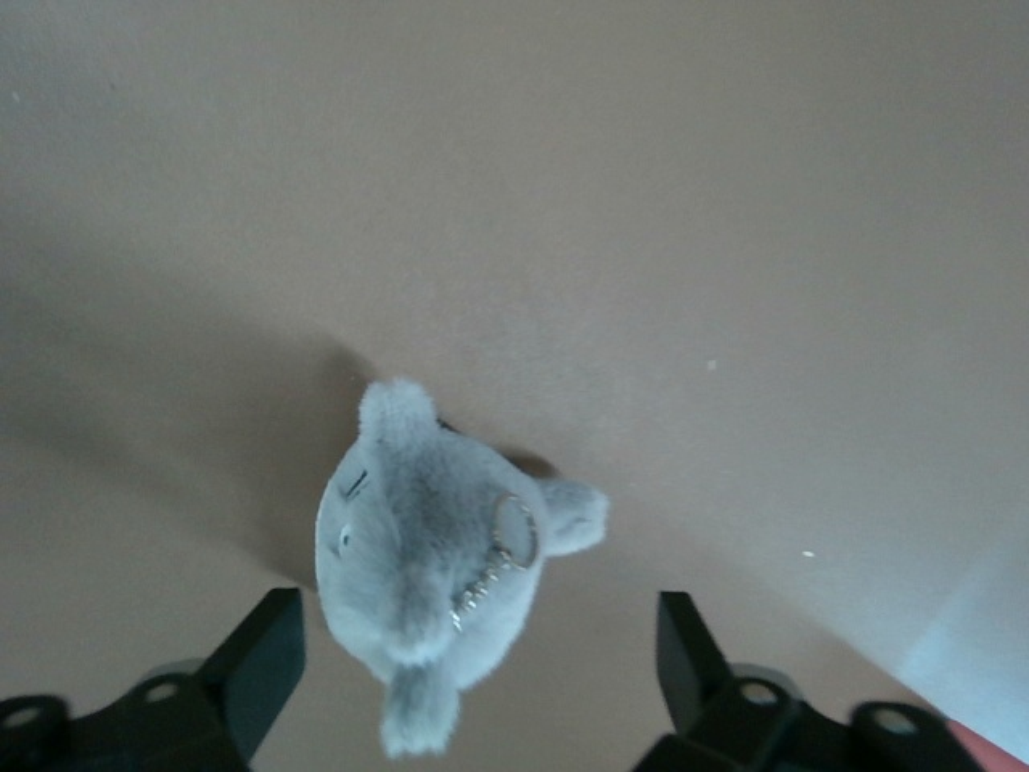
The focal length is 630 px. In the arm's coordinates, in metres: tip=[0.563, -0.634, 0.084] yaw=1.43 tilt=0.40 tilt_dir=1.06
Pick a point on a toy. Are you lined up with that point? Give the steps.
Toy: pixel (426, 555)
Where the gripper would land: (458, 589)
Gap right in the picture ≈ -0.007 m
Gap up in the picture ≈ 0.010 m
Picture right, in the arm's axes = (cos(yaw), sin(yaw)) = (cos(1.43), sin(1.43)) = (0.140, 0.990)
Picture up, in the arm's axes = (-sin(yaw), cos(yaw)) = (-0.990, 0.140)
Move = gap right × picture right + gap up × picture up = -0.007 × (0.140, 0.990) + 0.010 × (-0.990, 0.140) = (-0.011, -0.006) m
Target = tip + move = (0.563, -0.634) + (-0.011, -0.006) = (0.552, -0.640) m
Distance to move = √((-0.011)² + (-0.006)²) = 0.013 m
Lined up (within 0.02 m)? 0.013 < 0.02, so yes
